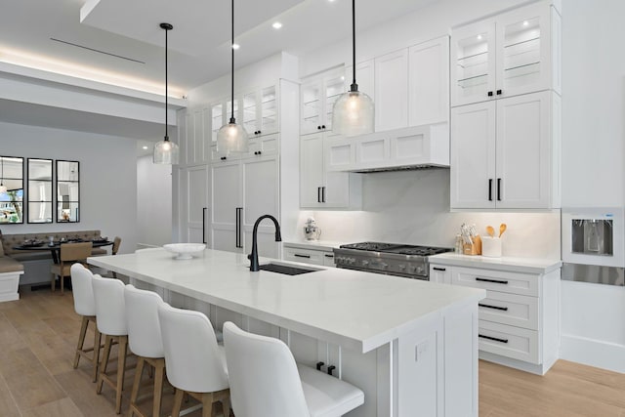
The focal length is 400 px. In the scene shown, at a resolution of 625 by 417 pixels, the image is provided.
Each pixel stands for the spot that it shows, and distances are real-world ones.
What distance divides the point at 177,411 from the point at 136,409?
1.77 ft

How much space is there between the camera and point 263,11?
10.4 ft

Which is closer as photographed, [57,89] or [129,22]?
[129,22]

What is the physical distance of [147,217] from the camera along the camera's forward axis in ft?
37.8

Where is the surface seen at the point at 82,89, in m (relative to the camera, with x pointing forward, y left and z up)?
(5.48, 3.12, 1.62)

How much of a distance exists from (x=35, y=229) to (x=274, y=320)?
7.52m

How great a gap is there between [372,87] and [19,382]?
400 centimetres

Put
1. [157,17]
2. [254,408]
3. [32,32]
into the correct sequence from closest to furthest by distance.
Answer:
[254,408] → [157,17] → [32,32]

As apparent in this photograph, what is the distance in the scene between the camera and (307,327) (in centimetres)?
150

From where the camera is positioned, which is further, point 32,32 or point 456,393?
point 32,32

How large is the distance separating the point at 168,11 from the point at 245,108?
231 centimetres

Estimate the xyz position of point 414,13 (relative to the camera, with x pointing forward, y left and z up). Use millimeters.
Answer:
(3889, -984, 1884)

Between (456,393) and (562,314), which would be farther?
(562,314)

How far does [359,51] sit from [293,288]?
3114mm

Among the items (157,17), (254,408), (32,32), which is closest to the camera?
(254,408)

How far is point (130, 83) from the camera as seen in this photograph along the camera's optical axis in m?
6.04

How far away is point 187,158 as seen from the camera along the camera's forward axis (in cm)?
646

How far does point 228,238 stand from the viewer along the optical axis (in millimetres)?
5699

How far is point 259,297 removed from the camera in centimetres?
193

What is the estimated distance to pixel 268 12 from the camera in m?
3.19

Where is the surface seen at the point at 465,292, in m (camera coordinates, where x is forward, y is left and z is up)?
(2.01, -0.76, -0.42)

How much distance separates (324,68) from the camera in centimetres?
477

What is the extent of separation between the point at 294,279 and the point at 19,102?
488 centimetres
